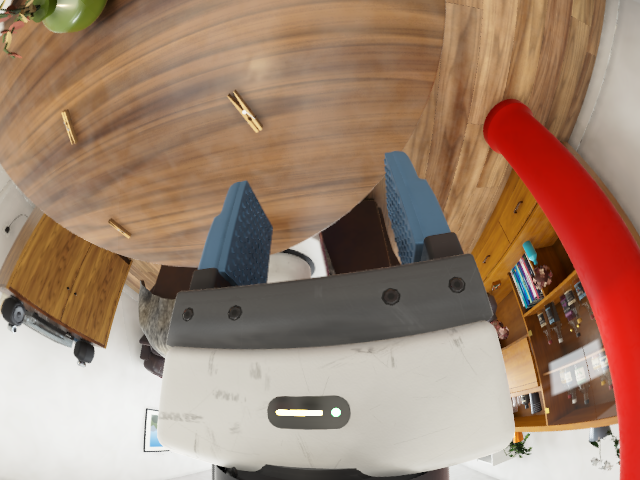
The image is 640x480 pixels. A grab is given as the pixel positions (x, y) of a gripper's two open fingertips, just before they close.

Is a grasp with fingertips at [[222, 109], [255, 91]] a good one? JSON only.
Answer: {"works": true}

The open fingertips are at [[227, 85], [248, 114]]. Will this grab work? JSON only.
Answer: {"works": false, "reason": "finger_hits_object"}

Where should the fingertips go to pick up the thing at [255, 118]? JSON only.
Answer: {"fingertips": [[235, 116], [256, 104]]}

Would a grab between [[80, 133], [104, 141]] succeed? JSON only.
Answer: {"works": false, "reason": "misses"}

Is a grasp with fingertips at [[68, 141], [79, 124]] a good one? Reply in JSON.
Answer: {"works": false, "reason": "slips"}

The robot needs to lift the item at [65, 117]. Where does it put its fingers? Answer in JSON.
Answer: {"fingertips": [[62, 130], [84, 136]]}

